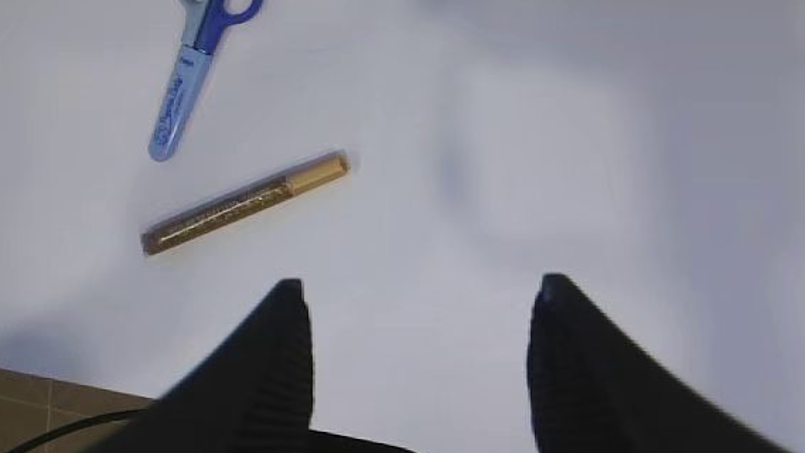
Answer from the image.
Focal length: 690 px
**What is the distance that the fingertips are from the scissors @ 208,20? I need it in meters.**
approx. 0.315 meters

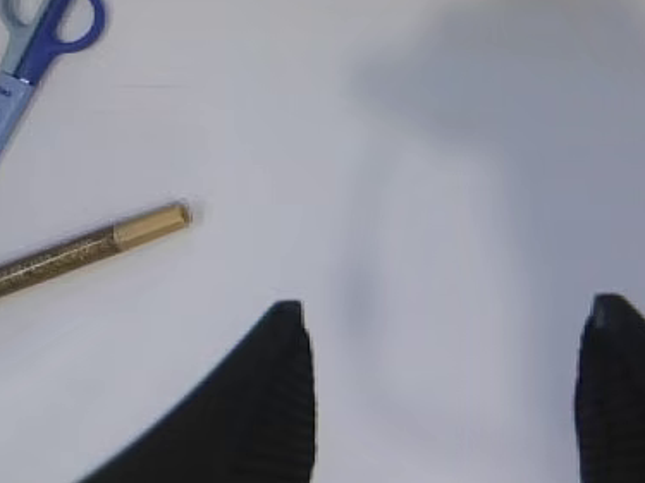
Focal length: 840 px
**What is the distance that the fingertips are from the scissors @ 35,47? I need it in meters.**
approx. 0.368 meters

